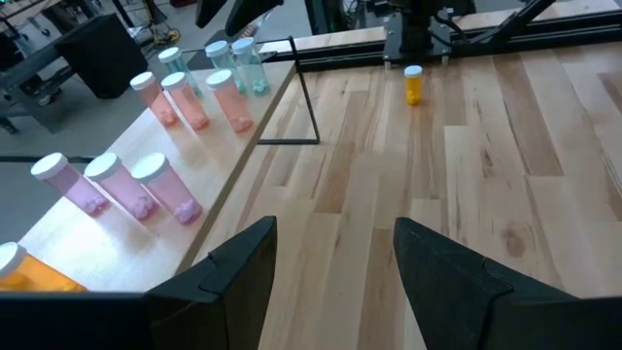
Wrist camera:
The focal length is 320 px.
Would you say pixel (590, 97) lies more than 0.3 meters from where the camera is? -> Yep
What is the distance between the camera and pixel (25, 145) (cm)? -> ~271.5 centimeters
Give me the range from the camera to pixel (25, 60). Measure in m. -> ~2.666 meters
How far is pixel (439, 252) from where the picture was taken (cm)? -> ~7.8 centimeters
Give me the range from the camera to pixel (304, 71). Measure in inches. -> ~27.5 inches
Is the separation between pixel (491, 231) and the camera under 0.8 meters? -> Yep
